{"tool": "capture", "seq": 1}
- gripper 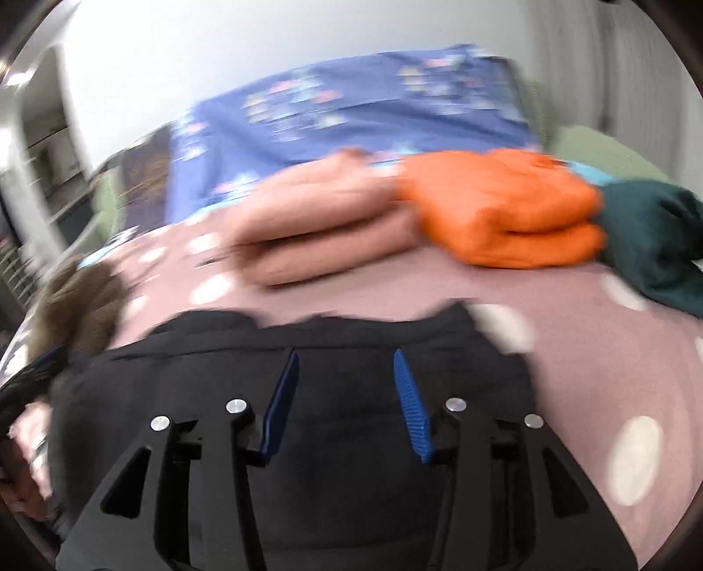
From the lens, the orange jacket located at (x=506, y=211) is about 23.1 cm away.
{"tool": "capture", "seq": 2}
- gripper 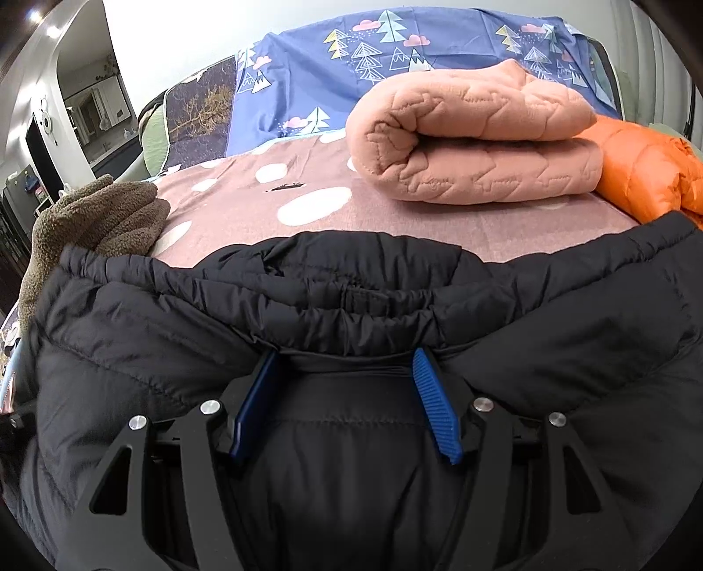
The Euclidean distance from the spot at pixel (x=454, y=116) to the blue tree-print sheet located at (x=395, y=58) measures 82.7 cm.
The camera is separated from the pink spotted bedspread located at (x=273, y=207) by 25.9 cm.
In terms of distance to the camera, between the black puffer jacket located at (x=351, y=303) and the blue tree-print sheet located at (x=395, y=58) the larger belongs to the blue tree-print sheet.
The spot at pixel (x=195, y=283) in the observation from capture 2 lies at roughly 12.2 cm from the camera.
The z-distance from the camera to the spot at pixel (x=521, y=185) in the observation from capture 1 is 24.0 cm.
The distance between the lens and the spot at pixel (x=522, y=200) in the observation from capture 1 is 23.2 cm.
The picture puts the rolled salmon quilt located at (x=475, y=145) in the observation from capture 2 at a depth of 16.2 cm.
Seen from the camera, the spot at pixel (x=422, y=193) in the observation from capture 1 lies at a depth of 33.4 cm.
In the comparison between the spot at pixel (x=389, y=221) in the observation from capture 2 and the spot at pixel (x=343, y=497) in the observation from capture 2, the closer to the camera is the spot at pixel (x=343, y=497) in the observation from capture 2.
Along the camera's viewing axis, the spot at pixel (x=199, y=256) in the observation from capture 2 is 23.2 cm out.
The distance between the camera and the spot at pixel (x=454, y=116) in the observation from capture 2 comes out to 14.0 cm.
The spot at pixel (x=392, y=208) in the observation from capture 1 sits 29.1 cm from the camera.
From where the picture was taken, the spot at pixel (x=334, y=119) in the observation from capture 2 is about 76.7 cm away.
